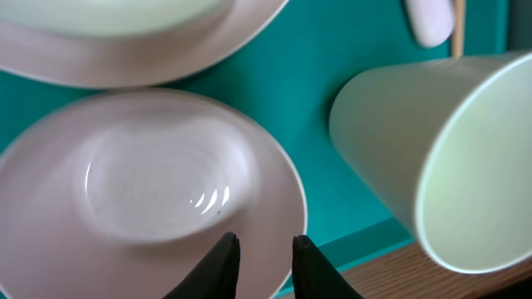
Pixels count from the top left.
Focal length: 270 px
> How far off is the white cup at [431, 124] from the fingertips in each gripper direction?
A. left 4.9 centimetres, then up 4.5 centimetres, then forward 0.3 centimetres B. right 4.9 centimetres, then down 4.5 centimetres, then forward 0.3 centimetres C. left 4.9 centimetres, then down 4.5 centimetres, then forward 0.3 centimetres D. right 4.9 centimetres, then up 4.5 centimetres, then forward 0.3 centimetres
D. right 4.9 centimetres, then up 4.5 centimetres, then forward 0.3 centimetres
